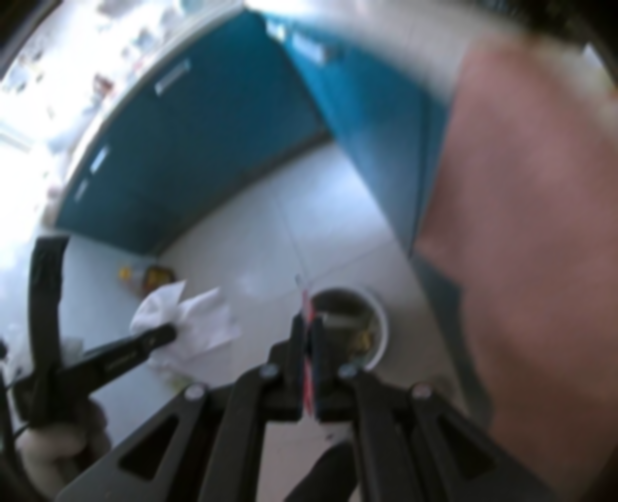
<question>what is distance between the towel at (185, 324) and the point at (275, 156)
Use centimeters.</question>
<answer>96.4 centimeters or so.</answer>
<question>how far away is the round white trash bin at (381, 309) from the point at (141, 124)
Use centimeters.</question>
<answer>roughly 93.6 centimeters</answer>
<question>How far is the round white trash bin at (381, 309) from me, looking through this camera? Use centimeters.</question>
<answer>Roughly 53.4 centimeters from the viewpoint.</answer>
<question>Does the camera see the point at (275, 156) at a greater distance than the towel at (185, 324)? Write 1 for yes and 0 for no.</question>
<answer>1</answer>
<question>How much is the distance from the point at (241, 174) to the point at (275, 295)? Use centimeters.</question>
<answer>That's roughly 57.5 centimeters.</answer>
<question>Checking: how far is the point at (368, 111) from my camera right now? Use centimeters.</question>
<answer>It's roughly 29.8 centimeters from the lens.</answer>
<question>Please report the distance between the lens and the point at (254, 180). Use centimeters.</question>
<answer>Its depth is about 111.8 centimeters.</answer>
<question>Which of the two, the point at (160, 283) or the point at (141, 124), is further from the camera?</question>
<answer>The point at (160, 283) is more distant.</answer>
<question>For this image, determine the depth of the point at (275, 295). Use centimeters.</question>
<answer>Approximately 95.1 centimeters.</answer>
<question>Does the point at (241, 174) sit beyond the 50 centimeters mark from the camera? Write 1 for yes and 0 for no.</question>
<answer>1</answer>
